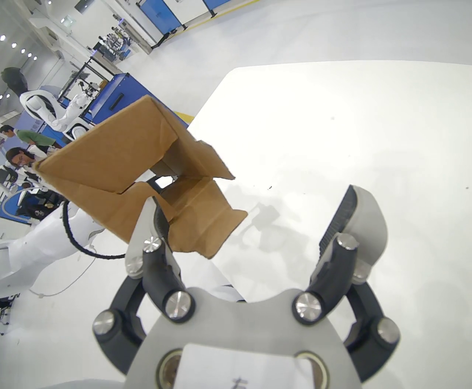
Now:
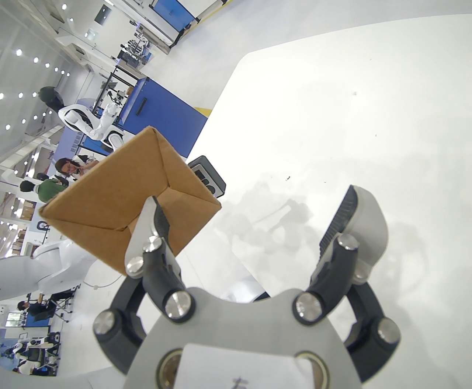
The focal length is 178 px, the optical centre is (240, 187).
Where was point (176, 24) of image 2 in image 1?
[162, 26]
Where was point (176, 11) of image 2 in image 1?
[163, 14]
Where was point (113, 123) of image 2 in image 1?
[80, 115]
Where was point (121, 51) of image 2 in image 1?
[98, 42]
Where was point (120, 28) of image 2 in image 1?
[100, 19]
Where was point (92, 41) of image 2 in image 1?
[68, 28]
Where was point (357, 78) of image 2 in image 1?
[333, 104]
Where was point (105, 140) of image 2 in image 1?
[68, 133]
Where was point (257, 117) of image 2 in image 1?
[241, 127]
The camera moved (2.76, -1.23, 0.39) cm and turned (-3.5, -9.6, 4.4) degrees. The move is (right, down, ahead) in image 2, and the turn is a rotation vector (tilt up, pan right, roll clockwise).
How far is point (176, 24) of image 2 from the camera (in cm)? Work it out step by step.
Match in image 1: (162, 26)
Lens distortion: too large to triangulate
Depth ~ 472.7 cm
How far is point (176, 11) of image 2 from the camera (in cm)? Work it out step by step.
Match in image 1: (163, 14)
Lens distortion: too large to triangulate
Depth ~ 439.7 cm
